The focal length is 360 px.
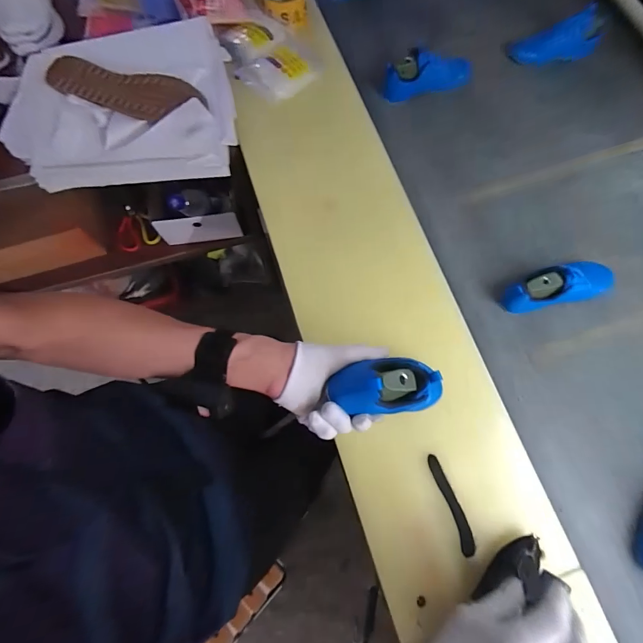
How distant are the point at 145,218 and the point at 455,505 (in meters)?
1.004

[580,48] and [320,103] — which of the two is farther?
[580,48]

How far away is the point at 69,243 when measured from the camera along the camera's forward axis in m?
0.932

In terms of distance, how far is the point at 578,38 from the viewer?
815 millimetres

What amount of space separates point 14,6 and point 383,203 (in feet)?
3.202

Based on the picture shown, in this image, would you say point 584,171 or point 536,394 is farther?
point 584,171

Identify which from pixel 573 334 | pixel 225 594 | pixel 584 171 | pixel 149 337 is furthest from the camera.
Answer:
pixel 584 171

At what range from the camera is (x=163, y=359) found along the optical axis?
38.9 centimetres

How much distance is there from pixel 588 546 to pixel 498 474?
8.70 inches

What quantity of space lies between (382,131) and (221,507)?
747 mm

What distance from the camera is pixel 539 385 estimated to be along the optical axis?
1.973 feet

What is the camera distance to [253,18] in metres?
0.777

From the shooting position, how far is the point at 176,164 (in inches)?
27.07

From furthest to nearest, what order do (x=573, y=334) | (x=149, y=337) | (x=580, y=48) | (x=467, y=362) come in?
1. (x=580, y=48)
2. (x=573, y=334)
3. (x=467, y=362)
4. (x=149, y=337)

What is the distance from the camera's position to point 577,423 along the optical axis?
575 mm

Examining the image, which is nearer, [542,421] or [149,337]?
[149,337]

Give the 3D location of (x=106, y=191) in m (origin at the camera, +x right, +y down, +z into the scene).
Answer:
(-0.532, -0.324, 0.931)

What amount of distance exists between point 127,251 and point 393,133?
741 millimetres

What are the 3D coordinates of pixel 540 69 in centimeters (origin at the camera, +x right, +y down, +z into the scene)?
(53.3, -60.9, 83.8)

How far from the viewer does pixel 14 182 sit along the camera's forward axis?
69.1cm

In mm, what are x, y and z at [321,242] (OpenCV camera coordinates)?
(2, -147, 668)

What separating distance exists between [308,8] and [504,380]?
0.890 metres

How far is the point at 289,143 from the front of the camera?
26.98 inches
